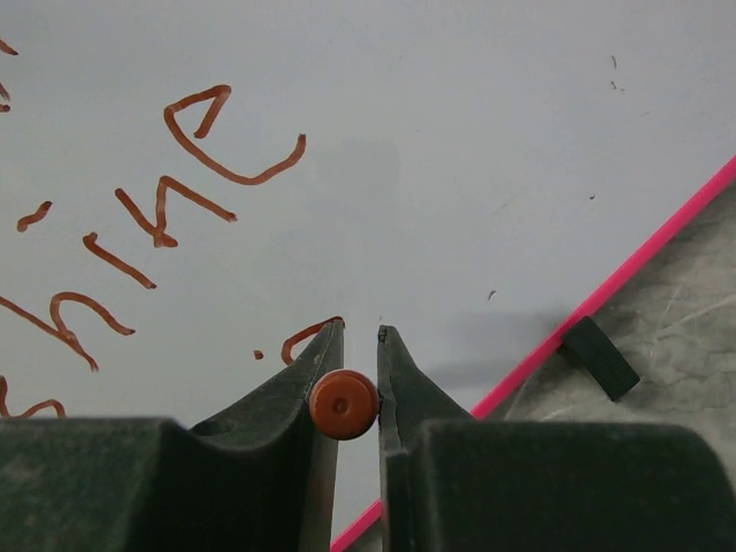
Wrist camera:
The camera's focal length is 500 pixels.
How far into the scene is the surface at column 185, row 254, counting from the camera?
Around 18.9 centimeters
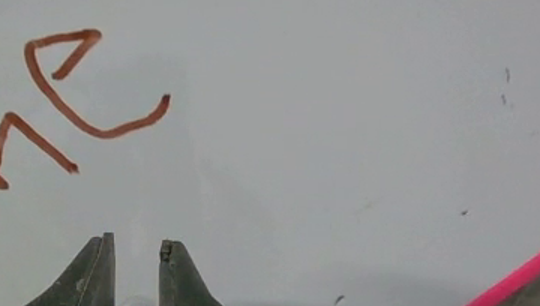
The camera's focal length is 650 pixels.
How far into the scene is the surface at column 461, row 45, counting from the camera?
Around 23.1 centimeters
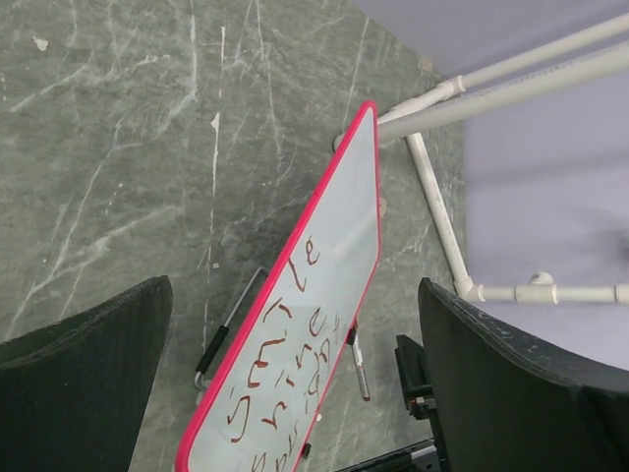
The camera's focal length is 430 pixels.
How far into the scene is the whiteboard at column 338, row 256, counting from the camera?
Around 42.6 centimeters
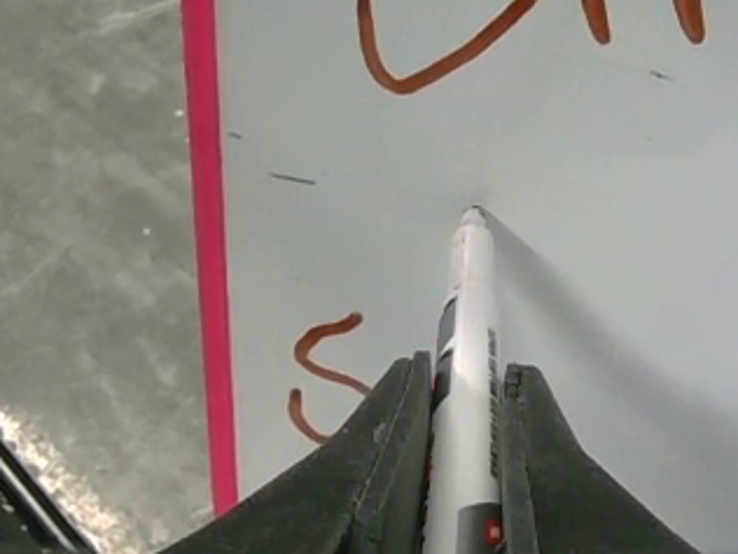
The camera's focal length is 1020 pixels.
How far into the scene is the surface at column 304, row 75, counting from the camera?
Around 19.2 centimeters
